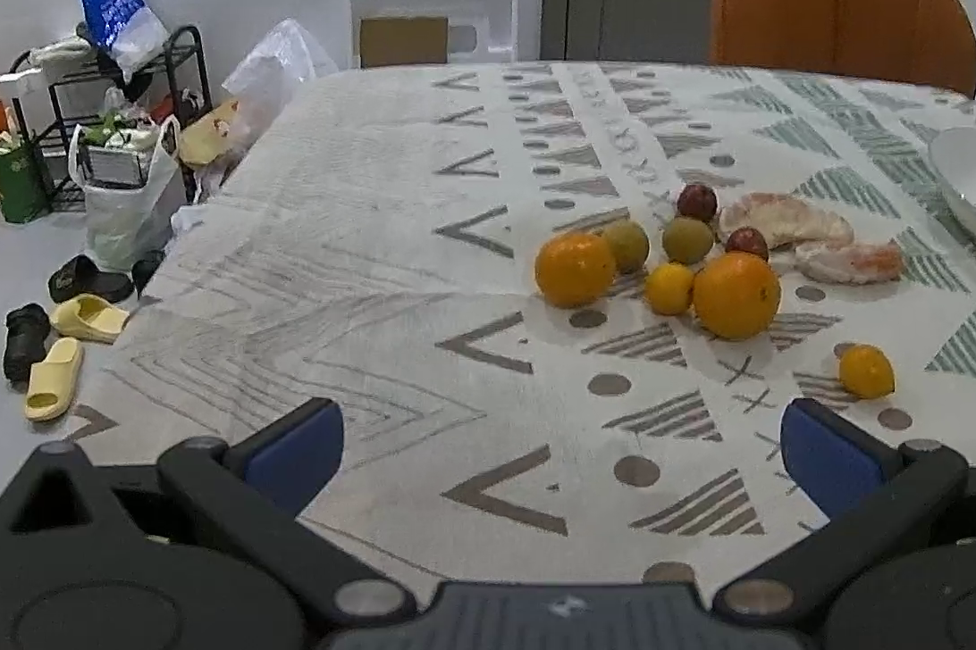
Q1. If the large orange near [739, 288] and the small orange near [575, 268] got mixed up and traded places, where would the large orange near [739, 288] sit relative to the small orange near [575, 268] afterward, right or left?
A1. left

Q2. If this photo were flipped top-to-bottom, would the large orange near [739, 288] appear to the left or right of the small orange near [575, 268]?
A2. right

